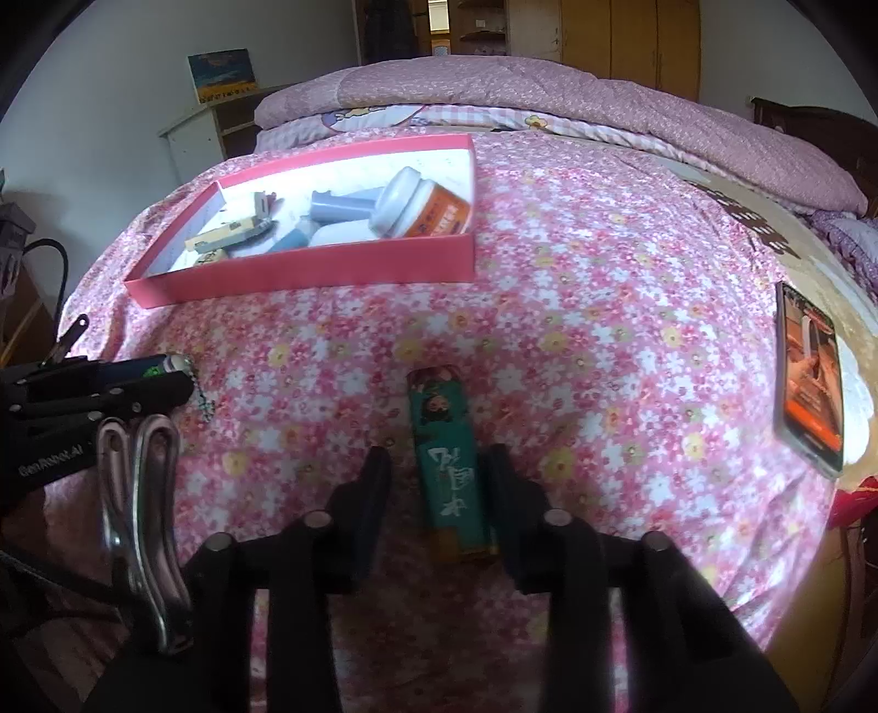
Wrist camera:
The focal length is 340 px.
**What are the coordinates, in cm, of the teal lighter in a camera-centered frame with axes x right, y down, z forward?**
(0.3, 3.4, 11.5)

